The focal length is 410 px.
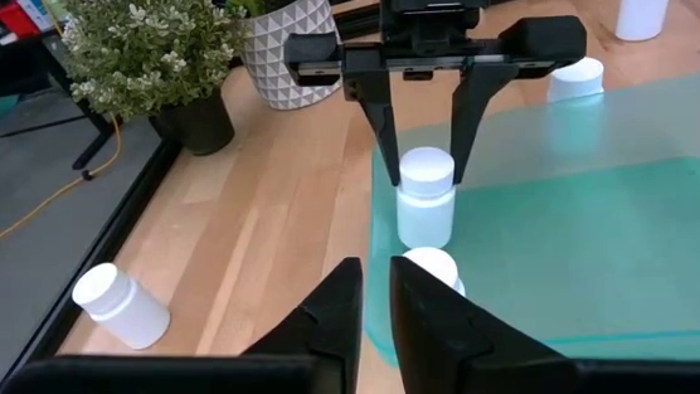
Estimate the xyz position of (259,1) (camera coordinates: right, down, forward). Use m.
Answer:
(-0.106, -0.228, 0.476)

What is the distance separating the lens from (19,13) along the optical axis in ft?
6.941

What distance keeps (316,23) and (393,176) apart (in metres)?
0.301

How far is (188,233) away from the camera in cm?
42.1

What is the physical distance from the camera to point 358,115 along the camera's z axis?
0.500m

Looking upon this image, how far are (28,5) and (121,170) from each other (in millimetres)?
1022

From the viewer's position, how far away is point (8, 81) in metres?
3.929

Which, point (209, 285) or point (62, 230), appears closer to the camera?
point (209, 285)

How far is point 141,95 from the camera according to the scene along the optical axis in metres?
0.407

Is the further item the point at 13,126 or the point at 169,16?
the point at 13,126

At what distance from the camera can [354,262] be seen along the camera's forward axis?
3.95 inches

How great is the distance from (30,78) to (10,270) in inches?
105.44

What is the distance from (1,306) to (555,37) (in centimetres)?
262.8

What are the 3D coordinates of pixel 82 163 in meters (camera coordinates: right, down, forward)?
(-1.949, -0.248, 2.888)

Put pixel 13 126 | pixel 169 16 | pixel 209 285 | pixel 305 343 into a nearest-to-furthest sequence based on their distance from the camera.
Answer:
pixel 305 343, pixel 209 285, pixel 169 16, pixel 13 126

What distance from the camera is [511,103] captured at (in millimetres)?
434

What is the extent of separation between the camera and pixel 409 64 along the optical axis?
27.6cm

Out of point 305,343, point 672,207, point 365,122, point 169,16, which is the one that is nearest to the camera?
point 305,343

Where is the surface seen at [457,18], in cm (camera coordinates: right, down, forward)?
(6.5, -10.8, 25.1)

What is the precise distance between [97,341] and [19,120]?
16.323 ft

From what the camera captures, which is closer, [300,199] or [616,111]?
[616,111]

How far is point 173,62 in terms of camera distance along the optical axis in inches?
15.69

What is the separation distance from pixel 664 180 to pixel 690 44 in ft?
0.699
